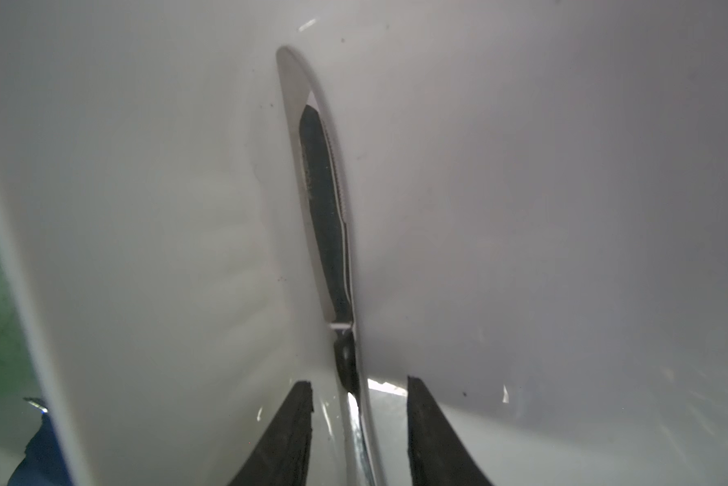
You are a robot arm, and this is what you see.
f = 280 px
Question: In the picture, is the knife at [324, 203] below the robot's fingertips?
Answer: No.

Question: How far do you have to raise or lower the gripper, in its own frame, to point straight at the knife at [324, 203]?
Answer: Up by 5.3 cm.

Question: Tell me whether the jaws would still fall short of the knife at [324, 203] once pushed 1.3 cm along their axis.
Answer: Yes.

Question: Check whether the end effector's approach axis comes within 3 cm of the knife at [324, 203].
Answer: No.

